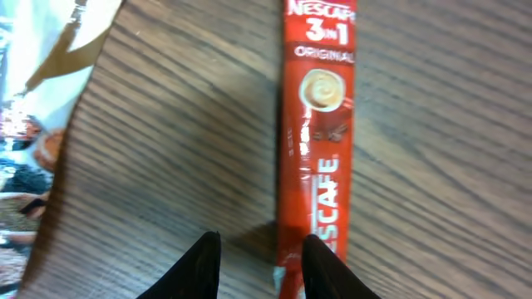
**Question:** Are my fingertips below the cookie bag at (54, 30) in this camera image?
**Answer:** yes

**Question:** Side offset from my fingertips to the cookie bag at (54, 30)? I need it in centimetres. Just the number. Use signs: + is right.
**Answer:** -7.5

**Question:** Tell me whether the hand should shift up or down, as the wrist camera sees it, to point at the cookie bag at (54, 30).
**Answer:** up

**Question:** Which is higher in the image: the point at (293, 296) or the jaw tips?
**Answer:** the jaw tips

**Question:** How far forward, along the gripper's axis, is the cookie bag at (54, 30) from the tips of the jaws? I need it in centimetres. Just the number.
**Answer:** 3.2

